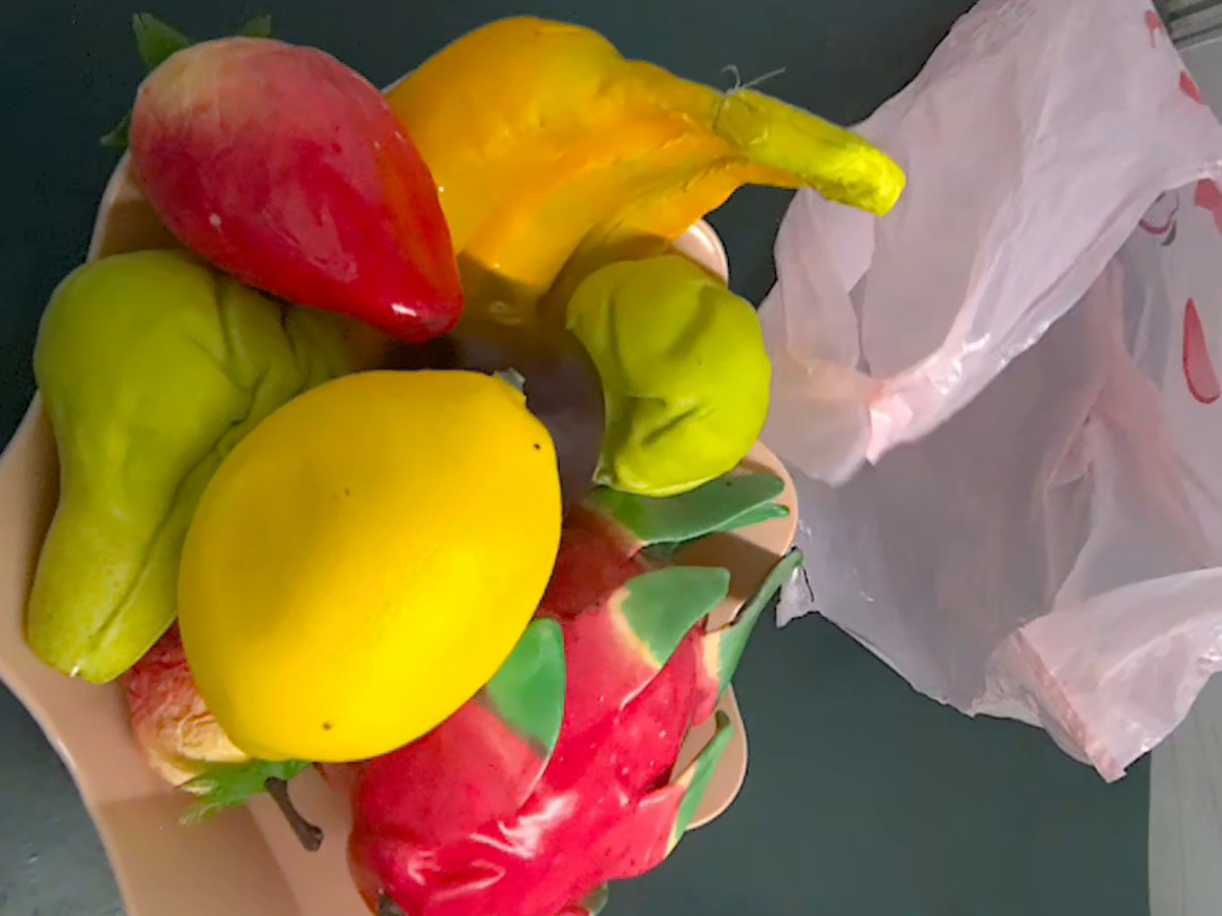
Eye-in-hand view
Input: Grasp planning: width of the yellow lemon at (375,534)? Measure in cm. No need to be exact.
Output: 7 cm
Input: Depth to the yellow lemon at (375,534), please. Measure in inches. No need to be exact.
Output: 7 in
